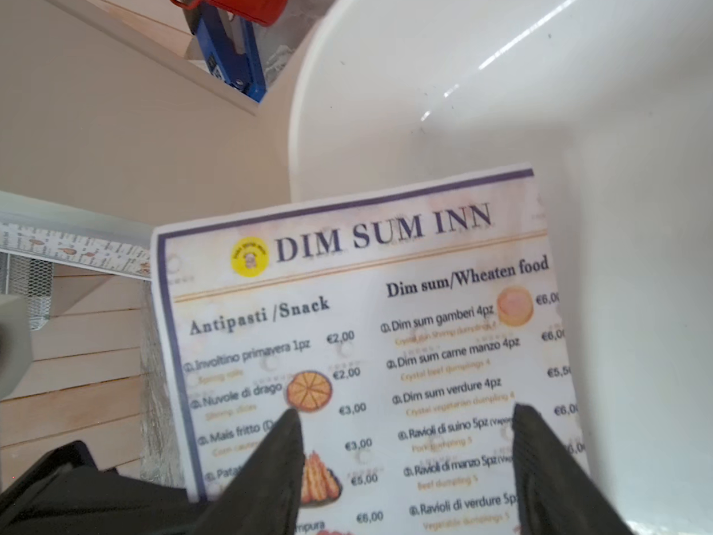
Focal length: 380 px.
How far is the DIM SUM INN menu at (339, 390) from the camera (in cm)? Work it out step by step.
Physical size ≈ 14.5 cm
Edge pixels: (175, 418), (566, 353)
Apparent size = √((566 − 175)² + (418 − 353)²) = 396 px
Distance = focal length × physical size ÷ apparent size = 380 × 14.5 ÷ 396 = 13.9 cm
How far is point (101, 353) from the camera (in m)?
0.729
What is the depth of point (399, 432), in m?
0.146
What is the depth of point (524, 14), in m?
0.161
